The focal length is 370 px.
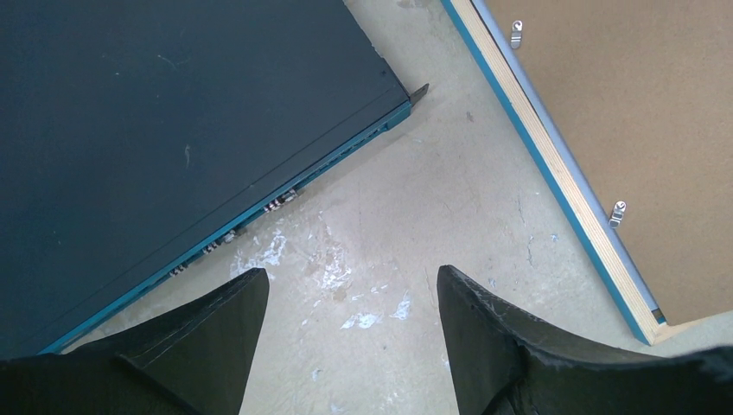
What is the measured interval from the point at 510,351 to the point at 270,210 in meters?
0.285

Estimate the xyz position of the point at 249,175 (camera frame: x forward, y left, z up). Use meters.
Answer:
(0.319, 0.105, 0.031)

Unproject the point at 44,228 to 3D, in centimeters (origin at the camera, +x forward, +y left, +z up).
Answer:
(33.1, 29.6, -1.6)

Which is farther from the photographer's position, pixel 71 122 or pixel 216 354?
pixel 71 122

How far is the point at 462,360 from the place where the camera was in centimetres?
11.1

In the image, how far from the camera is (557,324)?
345 millimetres

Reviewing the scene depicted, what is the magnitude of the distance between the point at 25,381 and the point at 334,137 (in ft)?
0.923

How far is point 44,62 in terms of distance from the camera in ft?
1.082

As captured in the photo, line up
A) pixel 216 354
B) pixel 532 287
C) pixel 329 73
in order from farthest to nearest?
pixel 532 287 > pixel 329 73 > pixel 216 354

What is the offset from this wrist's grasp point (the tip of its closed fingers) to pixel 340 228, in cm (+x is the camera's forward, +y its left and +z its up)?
(20.9, 2.3, 0.8)

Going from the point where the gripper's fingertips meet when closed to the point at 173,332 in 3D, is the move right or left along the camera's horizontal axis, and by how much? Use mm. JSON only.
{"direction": "left", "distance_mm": 36}

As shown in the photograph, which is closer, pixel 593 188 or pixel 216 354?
pixel 216 354

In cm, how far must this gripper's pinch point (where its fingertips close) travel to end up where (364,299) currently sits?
21.7

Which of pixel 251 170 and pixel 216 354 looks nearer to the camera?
pixel 216 354

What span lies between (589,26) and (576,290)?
0.235 metres

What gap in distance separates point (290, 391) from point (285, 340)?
5.1 cm

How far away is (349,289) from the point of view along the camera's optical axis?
1.173 feet

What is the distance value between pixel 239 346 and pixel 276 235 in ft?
0.832

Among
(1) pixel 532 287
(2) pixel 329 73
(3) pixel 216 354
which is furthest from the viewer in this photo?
(1) pixel 532 287

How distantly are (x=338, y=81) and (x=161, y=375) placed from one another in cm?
28.0

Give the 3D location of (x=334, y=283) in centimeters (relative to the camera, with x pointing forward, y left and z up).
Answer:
(35.8, 3.6, -6.9)

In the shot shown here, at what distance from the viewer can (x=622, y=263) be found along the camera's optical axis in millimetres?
333

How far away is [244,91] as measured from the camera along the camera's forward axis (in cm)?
31.8

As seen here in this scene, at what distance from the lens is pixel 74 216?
0.330 m

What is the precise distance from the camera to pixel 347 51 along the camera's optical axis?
312 millimetres

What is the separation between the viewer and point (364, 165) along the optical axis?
35.5 centimetres

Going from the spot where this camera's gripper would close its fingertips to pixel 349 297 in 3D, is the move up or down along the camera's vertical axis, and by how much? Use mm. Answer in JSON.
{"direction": "down", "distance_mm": 58}
